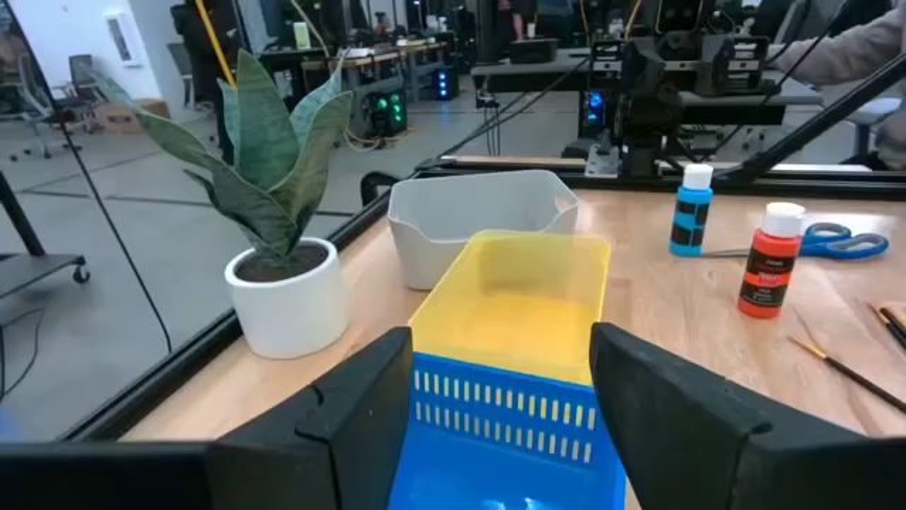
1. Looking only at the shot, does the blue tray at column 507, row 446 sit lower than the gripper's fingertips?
yes
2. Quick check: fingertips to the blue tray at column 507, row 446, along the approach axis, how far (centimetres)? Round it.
14 cm
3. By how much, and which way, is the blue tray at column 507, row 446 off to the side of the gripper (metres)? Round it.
right 0.02 m
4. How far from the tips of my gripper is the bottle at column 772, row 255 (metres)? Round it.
0.36 m
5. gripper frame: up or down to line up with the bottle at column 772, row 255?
down
